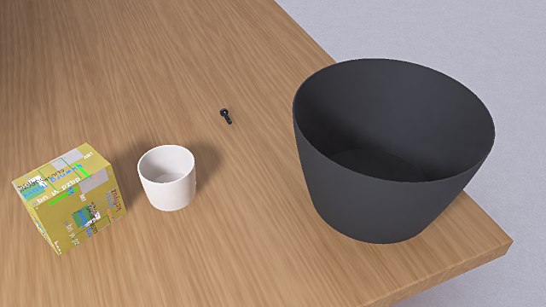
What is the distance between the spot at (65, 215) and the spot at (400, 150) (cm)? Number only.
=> 38
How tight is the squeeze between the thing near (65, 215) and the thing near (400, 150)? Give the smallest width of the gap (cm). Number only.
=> 18
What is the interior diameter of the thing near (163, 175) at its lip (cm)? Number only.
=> 6
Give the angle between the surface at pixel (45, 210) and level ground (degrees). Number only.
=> 90
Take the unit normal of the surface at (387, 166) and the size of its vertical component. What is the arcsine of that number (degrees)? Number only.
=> 90
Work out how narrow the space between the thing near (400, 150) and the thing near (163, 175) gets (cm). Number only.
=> 11
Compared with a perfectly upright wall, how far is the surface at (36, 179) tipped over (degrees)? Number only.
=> 90
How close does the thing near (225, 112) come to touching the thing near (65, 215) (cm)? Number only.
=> 18
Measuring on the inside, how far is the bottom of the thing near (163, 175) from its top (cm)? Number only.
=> 4
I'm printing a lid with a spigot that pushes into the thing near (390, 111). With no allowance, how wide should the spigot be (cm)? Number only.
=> 19
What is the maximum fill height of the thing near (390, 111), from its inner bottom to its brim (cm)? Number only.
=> 12
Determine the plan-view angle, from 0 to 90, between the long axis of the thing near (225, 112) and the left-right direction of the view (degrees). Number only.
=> 66
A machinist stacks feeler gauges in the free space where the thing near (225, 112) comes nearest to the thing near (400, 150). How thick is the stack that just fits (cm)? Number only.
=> 13
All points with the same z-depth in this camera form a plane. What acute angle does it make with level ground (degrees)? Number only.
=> 47
